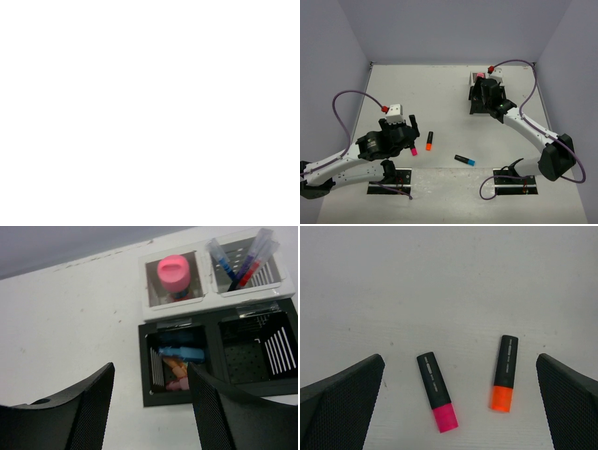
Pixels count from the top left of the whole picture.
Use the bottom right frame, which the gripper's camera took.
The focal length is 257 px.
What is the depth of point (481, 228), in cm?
40.8
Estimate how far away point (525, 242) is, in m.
0.412
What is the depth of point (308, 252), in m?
0.366
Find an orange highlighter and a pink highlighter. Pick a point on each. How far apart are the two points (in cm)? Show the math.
Orange highlighter: at (504, 372), depth ~ 35.0 cm
Pink highlighter: at (437, 392), depth ~ 33.4 cm
Gap in the image plane ~ 9.2 cm
Depth gap = 35.0 - 33.4 = 1.6 cm
Straight-line distance = sqrt(gap in the image plane**2 + depth gap**2) = sqrt(9.2**2 + 1.6**2) = 9.3 cm
